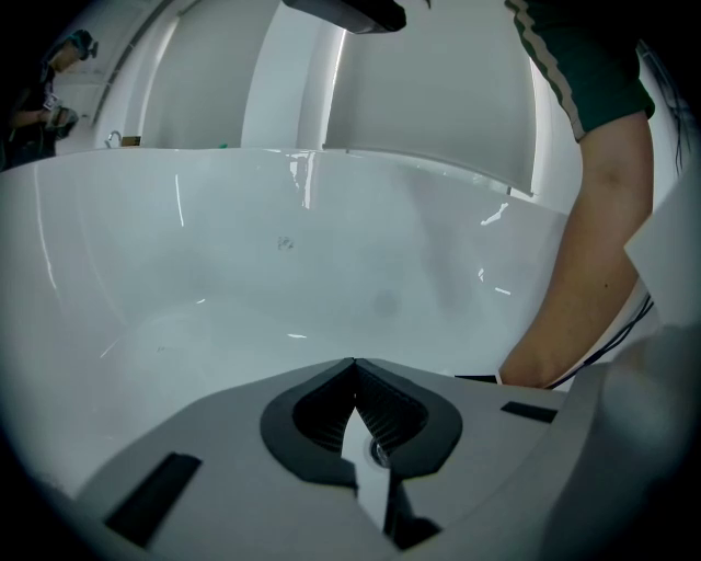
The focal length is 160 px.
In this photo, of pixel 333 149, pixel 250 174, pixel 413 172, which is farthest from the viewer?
pixel 333 149

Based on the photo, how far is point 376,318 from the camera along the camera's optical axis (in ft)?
1.102

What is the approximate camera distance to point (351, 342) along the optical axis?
0.354m

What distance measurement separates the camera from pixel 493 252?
26.2 centimetres

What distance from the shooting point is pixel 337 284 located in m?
0.337

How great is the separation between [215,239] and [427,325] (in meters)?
0.570

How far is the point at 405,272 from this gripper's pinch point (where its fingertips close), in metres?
0.228

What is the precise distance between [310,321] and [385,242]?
23.5 cm

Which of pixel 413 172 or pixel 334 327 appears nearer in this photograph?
pixel 413 172

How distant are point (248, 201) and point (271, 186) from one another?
0.072 metres

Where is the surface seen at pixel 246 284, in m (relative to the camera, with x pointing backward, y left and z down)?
(-0.379, 0.267, 0.010)

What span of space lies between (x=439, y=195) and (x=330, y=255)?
23.6 centimetres

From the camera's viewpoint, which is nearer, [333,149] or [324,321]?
[324,321]

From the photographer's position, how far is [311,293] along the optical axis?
1.154ft

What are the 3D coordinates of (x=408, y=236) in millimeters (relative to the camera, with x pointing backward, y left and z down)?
(-289, -102, -81)

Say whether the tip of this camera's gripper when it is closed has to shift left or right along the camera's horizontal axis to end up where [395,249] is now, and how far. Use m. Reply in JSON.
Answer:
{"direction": "right", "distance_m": 0.074}

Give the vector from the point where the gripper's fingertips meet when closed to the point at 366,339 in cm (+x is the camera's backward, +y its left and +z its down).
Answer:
(-23.7, -2.3, 7.5)

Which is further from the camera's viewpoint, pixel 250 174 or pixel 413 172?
pixel 250 174

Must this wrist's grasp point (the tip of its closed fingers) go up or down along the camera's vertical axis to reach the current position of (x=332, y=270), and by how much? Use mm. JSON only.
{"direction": "up", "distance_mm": 74}

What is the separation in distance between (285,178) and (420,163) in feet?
1.320

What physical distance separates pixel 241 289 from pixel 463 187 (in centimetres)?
54.4

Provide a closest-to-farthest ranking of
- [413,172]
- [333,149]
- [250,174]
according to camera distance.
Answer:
[413,172]
[250,174]
[333,149]

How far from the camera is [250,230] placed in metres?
0.347

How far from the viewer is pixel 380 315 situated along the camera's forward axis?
33.3 centimetres

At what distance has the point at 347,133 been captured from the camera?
1.398ft

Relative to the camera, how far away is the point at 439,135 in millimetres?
373

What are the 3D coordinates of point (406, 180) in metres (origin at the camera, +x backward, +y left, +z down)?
(-0.262, -0.098, -0.179)
